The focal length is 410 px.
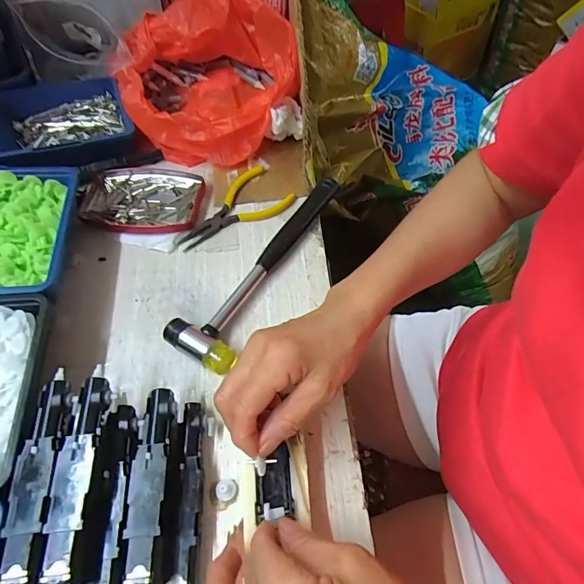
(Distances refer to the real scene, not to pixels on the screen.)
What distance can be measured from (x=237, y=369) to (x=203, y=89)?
16.86 inches

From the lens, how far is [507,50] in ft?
4.661

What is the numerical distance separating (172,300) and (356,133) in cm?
63.6

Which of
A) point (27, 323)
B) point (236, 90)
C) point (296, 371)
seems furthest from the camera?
point (236, 90)

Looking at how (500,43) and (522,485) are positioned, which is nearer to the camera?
(522,485)

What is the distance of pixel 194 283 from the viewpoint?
39.4cm

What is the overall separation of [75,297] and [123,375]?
10.1 centimetres

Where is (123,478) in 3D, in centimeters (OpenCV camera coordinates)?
(-11.0, 12.1, 27.4)

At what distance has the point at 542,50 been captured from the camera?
131.3 cm

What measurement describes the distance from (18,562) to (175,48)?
0.517 metres

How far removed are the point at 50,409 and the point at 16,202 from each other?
21.1 centimetres

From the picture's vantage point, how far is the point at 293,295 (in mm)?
382

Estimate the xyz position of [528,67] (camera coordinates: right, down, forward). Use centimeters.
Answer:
(83.5, -79.5, 140.9)

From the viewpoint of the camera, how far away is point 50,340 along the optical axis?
14.67 inches

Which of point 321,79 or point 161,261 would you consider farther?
point 321,79

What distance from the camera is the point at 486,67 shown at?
1.489m

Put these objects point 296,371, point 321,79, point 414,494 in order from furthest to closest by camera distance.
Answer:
point 321,79
point 414,494
point 296,371

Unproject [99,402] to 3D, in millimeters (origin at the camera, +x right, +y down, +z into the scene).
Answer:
(-132, 75, 288)

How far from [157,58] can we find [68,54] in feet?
0.356

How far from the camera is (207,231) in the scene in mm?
420

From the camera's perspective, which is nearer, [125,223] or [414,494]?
[125,223]

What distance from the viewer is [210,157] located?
0.458 m

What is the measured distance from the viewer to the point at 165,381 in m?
0.345
